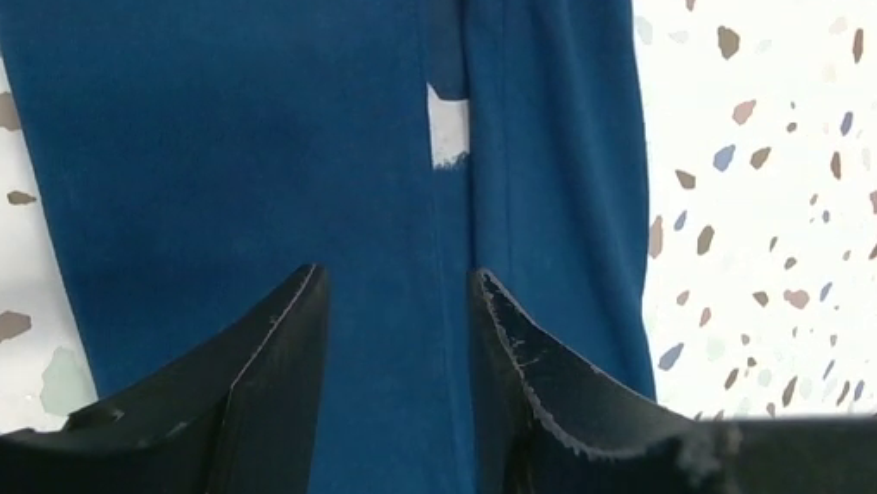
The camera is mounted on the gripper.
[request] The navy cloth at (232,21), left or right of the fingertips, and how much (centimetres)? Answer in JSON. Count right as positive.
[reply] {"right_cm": -4.8}
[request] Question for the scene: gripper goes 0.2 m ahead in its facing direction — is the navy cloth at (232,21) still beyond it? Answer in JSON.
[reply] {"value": false}
